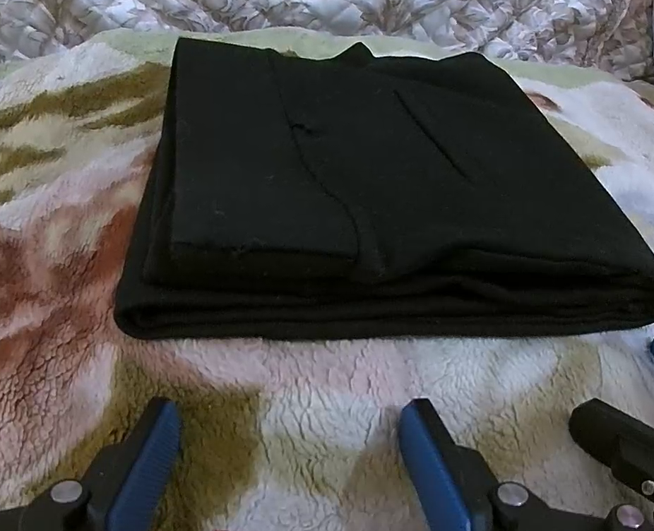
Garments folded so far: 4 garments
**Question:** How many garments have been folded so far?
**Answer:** So far, 4 garments have been folded.

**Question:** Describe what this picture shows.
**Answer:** A folded black garment lies on a soft, multicoloured blanket, with black and blue gripper fingers at the bottom of the view and shiny crinkled fabric behind.

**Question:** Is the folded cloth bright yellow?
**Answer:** No, it's black.

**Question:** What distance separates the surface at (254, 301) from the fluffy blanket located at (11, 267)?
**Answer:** ~4.9 in

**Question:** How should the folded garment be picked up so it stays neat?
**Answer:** Support it from underneath, keeping it flat.

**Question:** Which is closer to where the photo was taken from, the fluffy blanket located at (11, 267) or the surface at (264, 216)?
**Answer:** The surface at (264, 216)

